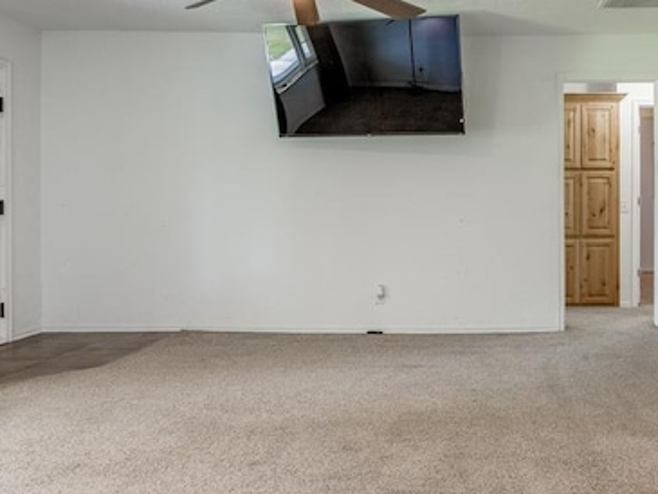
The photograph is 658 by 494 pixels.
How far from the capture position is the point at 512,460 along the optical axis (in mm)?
2088

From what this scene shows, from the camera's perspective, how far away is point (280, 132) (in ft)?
13.9

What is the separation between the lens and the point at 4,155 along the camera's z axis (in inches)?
174

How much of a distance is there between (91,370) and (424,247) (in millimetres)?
2448

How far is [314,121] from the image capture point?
407 cm

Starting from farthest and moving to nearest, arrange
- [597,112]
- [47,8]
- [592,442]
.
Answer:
1. [597,112]
2. [47,8]
3. [592,442]

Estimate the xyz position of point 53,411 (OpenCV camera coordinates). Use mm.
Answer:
(-1335, 802, 2977)

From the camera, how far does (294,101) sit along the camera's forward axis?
13.3ft

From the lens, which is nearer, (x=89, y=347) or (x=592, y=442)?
(x=592, y=442)

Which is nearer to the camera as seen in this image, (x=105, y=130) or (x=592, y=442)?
(x=592, y=442)

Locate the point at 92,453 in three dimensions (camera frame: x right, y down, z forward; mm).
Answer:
(-946, 839, 2463)

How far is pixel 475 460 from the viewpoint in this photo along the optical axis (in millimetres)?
2117

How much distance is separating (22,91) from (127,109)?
0.75m

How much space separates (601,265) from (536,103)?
2.10m

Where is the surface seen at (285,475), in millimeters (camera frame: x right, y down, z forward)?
(-142, 854, 2138)

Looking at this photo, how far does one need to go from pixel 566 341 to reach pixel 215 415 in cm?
255

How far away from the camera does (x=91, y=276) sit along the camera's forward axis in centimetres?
476

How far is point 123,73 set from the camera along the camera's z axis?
4.58 metres

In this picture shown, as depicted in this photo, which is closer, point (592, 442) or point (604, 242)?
point (592, 442)

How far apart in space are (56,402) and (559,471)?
8.31ft

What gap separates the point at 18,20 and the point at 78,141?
98cm

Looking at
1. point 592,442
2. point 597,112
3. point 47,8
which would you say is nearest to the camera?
point 592,442

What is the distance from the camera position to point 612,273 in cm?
512
